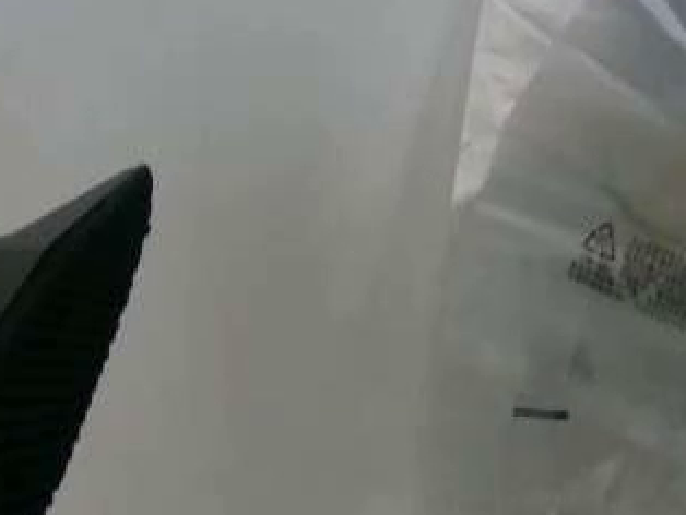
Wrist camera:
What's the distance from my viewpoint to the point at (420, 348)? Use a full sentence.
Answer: From where the picture was taken, the point at (420, 348) is about 0.521 meters away.
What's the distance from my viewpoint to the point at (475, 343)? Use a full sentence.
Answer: From where the picture was taken, the point at (475, 343) is about 0.488 meters away.
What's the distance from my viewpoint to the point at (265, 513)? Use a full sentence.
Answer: From where the picture was taken, the point at (265, 513) is about 0.555 meters away.
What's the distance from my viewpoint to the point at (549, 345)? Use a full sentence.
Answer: From where the picture was taken, the point at (549, 345) is about 0.463 meters away.
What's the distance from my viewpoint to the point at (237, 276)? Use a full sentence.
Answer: From where the picture was taken, the point at (237, 276) is about 0.504 meters away.
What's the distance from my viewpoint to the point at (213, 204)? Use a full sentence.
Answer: From where the picture was taken, the point at (213, 204) is about 0.490 meters away.
